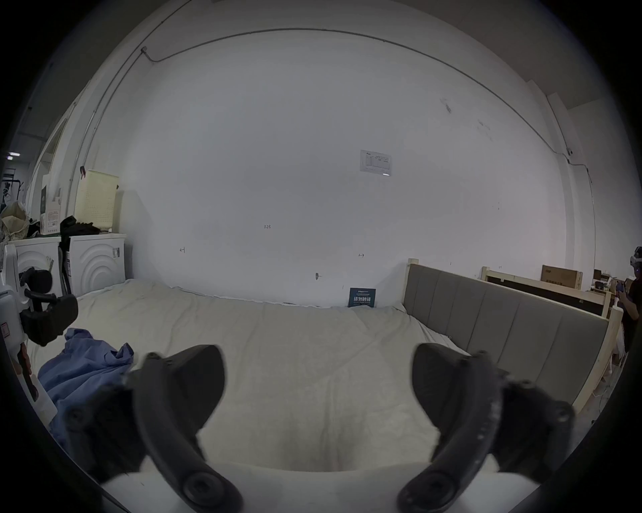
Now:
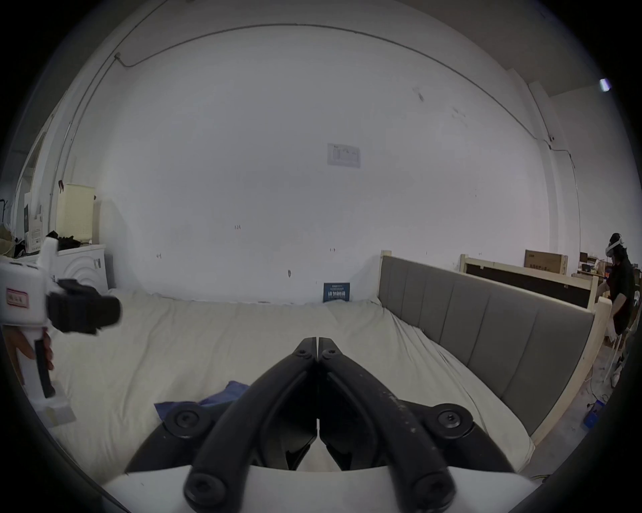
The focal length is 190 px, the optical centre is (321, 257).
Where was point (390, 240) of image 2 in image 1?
[416, 249]
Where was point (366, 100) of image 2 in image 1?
[396, 109]
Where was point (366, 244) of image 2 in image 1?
[394, 251]
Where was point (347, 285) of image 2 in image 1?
[373, 291]
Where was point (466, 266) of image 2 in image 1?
[488, 278]
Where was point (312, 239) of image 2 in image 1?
[342, 243]
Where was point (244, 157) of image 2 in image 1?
[277, 157]
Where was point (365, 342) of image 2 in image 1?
[396, 347]
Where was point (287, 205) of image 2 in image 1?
[319, 208]
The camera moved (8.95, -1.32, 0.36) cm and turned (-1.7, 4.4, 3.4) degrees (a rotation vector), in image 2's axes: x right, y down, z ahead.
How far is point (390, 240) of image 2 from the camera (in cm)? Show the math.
In image 1: (416, 249)
Lens distortion: too large to triangulate
Depth ≈ 127.5 cm
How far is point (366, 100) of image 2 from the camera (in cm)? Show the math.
In image 1: (396, 109)
Lens distortion: too large to triangulate
Depth ≈ 112.7 cm
